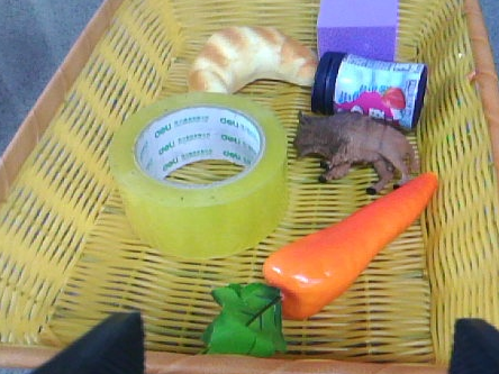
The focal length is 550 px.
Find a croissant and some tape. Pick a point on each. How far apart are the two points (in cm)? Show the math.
Croissant: pixel (248, 56), depth ≈ 43.7 cm
Tape: pixel (200, 171), depth ≈ 40.0 cm
Difference across the image ≈ 9.9 cm
Depth difference = 43.7 - 40.0 = 3.7 cm
Straight-line distance = √(difference across the image² + depth difference²) = √(9.9² + 3.7²) = 10.6 cm
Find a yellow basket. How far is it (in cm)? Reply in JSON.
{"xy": [483, 178], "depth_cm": 32.0}
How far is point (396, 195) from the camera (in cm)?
34.3
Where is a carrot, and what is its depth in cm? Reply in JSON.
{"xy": [348, 245], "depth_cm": 31.1}
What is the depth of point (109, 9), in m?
0.419
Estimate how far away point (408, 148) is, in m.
0.386
